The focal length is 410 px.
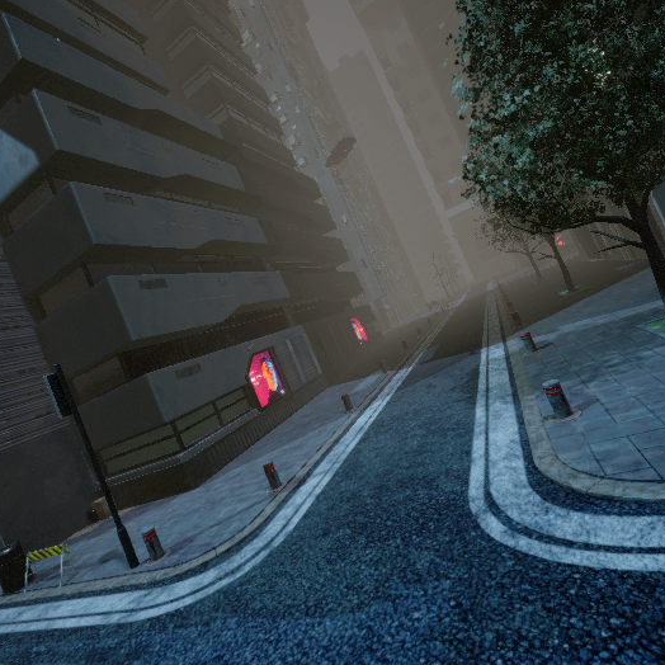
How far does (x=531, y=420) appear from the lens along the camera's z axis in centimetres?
688

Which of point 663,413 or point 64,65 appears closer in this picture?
point 663,413

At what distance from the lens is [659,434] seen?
4997 mm

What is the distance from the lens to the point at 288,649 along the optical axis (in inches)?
154

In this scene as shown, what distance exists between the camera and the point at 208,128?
1973 centimetres

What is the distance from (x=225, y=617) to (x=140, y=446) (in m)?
8.83

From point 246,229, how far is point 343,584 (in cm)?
1731

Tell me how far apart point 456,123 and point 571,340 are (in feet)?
221

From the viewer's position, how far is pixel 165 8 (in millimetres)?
27505

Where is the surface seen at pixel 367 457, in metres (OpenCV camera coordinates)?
(0.67, 2.51, 8.32)

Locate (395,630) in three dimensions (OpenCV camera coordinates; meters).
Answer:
(0.53, 2.60, 3.67)

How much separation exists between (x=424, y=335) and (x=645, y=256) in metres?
11.7

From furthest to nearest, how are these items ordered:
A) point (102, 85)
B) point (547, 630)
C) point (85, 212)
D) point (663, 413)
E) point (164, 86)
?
point (164, 86) → point (102, 85) → point (85, 212) → point (663, 413) → point (547, 630)

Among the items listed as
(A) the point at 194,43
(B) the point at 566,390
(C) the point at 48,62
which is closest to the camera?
(B) the point at 566,390

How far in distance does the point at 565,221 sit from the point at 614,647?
6890mm

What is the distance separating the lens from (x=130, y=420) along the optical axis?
1172 cm

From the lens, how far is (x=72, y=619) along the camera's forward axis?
20.7 ft

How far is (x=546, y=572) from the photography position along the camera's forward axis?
3671 millimetres

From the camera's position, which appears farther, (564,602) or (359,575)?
(359,575)

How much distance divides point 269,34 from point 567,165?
5534cm

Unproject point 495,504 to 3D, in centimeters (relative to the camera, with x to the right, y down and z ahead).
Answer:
(190, 201, 497)

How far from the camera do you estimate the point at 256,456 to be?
12.1m
